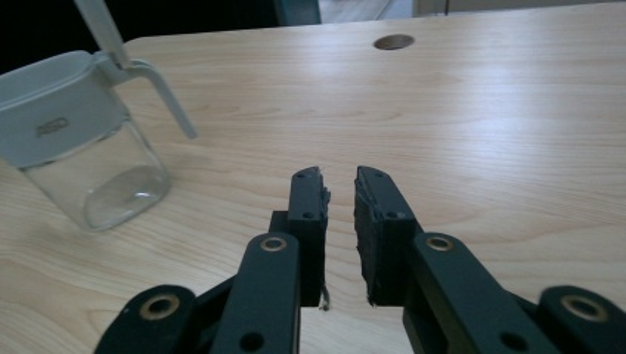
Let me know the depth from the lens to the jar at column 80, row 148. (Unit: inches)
It's roughly 7.6 inches from the lens.

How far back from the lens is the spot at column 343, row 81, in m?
It's roughly 0.344 metres from the lens.

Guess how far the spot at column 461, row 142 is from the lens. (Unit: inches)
Approximately 9.4 inches.

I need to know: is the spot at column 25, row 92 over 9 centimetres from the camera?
yes

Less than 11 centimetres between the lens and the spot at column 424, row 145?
no

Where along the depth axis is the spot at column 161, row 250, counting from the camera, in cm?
21.3 centimetres.

